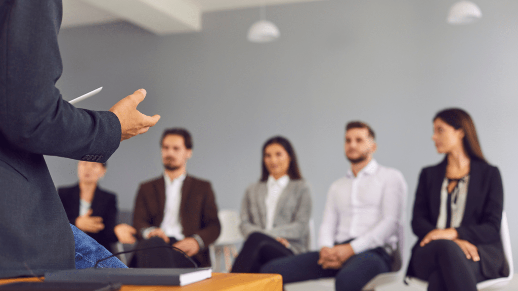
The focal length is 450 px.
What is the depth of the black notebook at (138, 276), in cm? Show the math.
Edges: (44, 276), (211, 276)
True size: about 26.3 cm
Size in pixels = 211 - 44 = 167 px
Distance from the camera = focal length * true size / size in pixels = 450 * 26.3 / 167 = 70.9 cm
